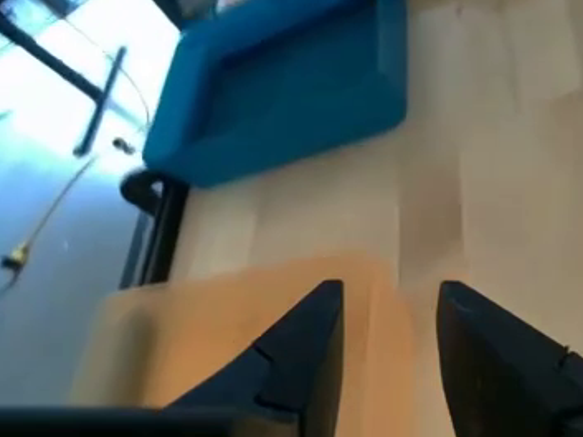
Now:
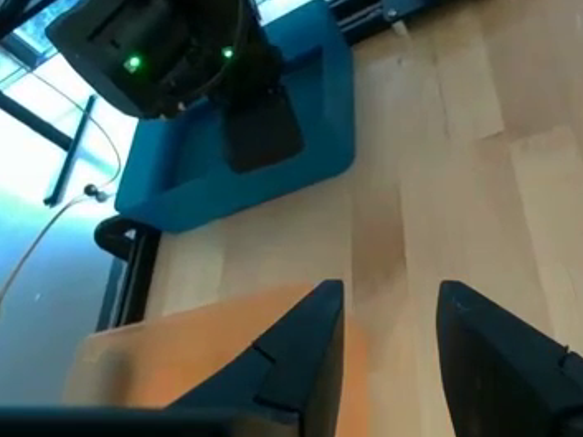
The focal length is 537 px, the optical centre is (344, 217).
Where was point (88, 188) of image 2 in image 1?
[116, 141]
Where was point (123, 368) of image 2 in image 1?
[145, 332]
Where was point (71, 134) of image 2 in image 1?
[101, 85]
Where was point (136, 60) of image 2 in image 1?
moved
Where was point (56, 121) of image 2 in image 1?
[87, 71]
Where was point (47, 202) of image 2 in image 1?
[75, 152]
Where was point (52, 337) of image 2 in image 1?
[78, 286]
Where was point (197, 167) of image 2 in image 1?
[230, 119]
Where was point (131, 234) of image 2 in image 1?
[158, 188]
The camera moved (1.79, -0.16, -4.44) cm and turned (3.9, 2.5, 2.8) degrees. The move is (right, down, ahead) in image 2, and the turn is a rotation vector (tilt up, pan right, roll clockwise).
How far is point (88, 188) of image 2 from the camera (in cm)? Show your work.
Match in image 1: (116, 141)
Lens distortion: small
Corrected for the turn = (116, 141) rotated by (-3.9, -2.5, -2.8) degrees = (87, 189)
Parallax in x = 87 - 88 = -1 px, too small to triangulate
Estimated depth ≈ 259.1 cm
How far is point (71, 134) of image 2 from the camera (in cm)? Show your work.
Match in image 1: (101, 85)
Lens distortion: small
Corrected for the turn = (101, 85) rotated by (-3.9, -2.5, -2.8) degrees = (70, 133)
Parallax in x = 70 - 71 = -1 px, too small to triangulate
Estimated depth ≈ 297.6 cm
